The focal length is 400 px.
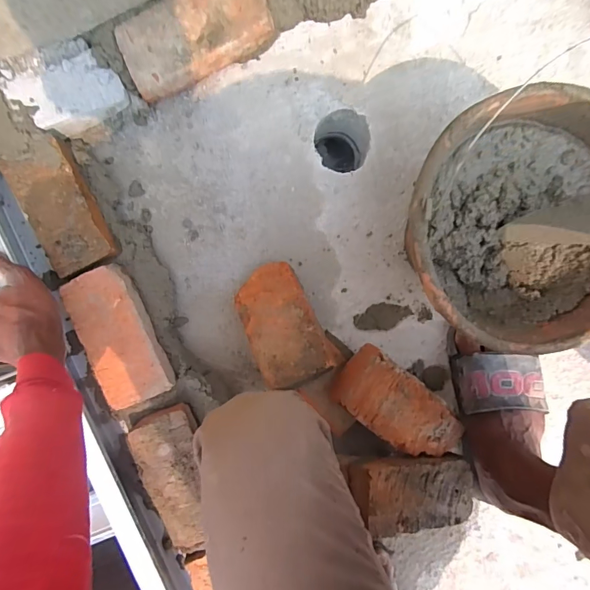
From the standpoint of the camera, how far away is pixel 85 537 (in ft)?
0.976

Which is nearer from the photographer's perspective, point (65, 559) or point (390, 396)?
point (65, 559)

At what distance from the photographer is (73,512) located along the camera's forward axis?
30.3 centimetres

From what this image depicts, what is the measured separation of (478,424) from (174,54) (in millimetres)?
612

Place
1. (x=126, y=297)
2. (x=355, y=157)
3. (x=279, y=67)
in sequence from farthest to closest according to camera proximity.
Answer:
(x=355, y=157), (x=279, y=67), (x=126, y=297)

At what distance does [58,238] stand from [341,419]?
1.466ft

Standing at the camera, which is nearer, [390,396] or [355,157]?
[390,396]

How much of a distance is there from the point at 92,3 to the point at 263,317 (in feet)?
1.392

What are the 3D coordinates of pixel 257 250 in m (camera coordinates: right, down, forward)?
(-0.058, -0.064, 0.585)

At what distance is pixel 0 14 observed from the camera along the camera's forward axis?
1.346ft

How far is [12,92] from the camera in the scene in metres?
0.473

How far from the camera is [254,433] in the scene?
13.52 inches

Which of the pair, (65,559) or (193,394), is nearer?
(65,559)

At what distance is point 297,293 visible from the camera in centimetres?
53.2

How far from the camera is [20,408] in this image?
33.6 cm

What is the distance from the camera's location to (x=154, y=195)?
1.879 feet

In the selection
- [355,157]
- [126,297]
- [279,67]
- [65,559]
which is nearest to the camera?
[65,559]

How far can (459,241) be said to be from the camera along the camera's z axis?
0.466 meters

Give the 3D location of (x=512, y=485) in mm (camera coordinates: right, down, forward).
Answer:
(262, 235, 521)

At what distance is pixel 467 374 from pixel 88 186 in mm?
569

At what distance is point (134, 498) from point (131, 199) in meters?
0.432

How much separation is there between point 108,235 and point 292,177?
26.7cm

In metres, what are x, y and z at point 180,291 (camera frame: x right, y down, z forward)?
(-0.174, -0.005, 0.587)
